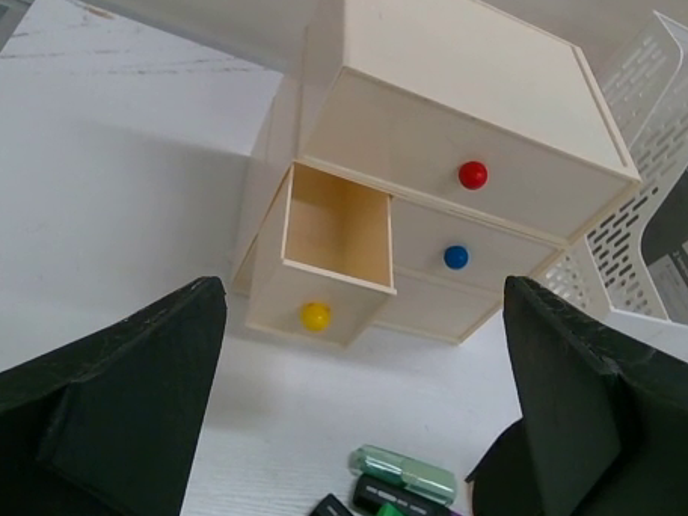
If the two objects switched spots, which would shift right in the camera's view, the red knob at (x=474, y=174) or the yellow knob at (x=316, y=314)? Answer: the yellow knob
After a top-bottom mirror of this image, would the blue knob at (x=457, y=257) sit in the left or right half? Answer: right
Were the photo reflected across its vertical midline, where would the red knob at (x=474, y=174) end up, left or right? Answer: left
